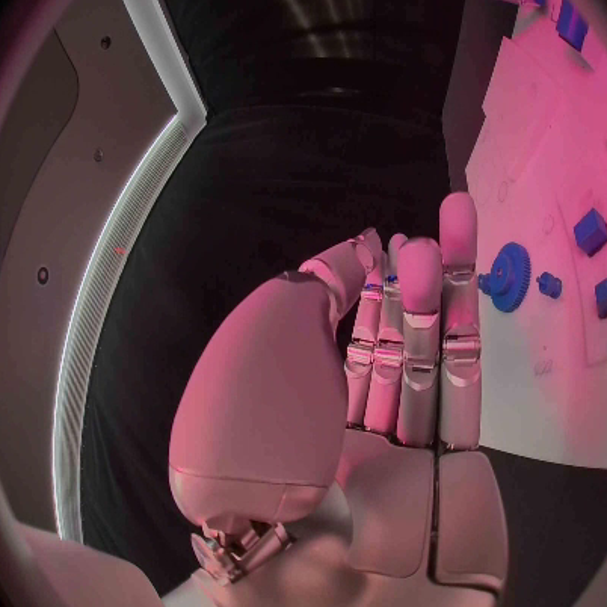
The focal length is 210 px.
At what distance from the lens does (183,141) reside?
121.4 centimetres

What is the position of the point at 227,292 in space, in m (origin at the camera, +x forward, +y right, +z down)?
(0.743, -0.286, -0.035)

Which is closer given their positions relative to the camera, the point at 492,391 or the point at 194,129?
the point at 492,391

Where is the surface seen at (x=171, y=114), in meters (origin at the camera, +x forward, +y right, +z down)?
(1.105, -1.005, -1.112)

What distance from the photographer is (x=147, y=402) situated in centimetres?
74.5

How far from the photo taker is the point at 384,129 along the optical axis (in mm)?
746

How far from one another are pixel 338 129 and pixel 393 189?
0.388 meters

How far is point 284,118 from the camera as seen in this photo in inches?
37.20

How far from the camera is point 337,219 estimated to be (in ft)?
2.258

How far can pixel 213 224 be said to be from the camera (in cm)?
86.0

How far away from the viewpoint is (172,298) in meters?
0.822

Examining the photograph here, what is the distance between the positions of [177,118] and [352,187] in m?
1.449

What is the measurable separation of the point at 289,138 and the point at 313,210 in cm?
42.0

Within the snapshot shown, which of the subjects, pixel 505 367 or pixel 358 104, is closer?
pixel 505 367

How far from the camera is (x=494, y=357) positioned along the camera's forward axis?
6.42 inches

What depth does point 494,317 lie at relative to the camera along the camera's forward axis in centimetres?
17.2

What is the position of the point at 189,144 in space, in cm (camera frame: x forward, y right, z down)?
(125.0, -87.8, -95.3)

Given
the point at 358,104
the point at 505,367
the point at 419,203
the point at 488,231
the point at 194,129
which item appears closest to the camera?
the point at 505,367

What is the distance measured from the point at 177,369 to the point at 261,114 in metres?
1.183

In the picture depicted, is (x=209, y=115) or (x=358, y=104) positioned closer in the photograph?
(x=358, y=104)

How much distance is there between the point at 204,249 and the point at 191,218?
0.761ft

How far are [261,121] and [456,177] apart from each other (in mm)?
1084

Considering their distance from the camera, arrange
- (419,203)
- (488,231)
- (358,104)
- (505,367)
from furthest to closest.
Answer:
(358,104) > (419,203) > (488,231) > (505,367)
